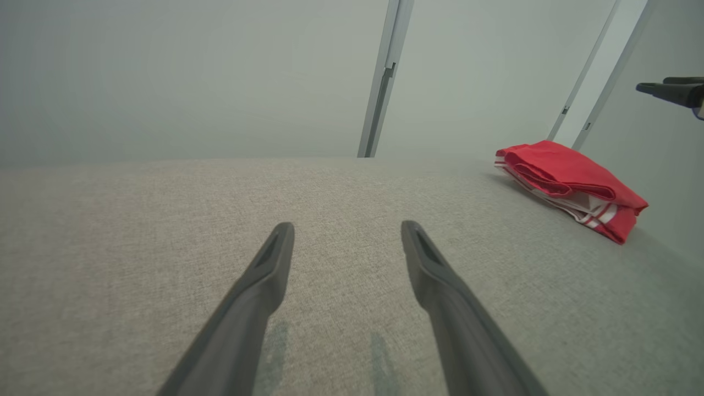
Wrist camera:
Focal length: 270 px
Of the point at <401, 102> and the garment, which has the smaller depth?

the garment

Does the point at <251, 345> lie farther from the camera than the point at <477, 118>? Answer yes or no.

no

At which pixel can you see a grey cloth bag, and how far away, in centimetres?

I don't see any grey cloth bag in this image.

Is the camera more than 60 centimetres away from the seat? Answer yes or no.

No seat in view, so I can't say.

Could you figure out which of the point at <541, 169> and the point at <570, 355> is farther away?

the point at <541, 169>

